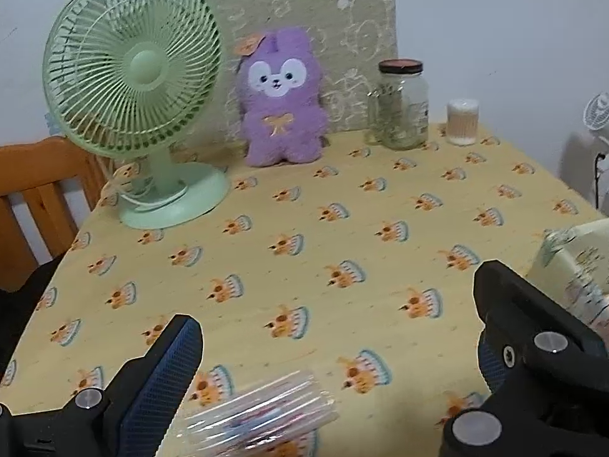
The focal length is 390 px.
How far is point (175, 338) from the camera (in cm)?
9.7
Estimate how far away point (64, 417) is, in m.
0.061
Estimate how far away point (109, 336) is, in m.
0.307
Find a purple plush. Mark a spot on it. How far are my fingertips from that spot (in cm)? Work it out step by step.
Where the fingertips would meet: pixel (337, 316), depth ≈ 13.1 cm
Purple plush: pixel (279, 75), depth ≈ 55.9 cm
Forward = object depth - fingertip depth = 55.9 - 13.1 = 42.8 cm
Right of the fingertips ≈ -8.9 cm
Down from the fingertips ≈ -24.8 cm
Distance = √(forward² + right² + down²) = √(42.8² + (-8.9)² + (-24.8)²) = 50.3 cm
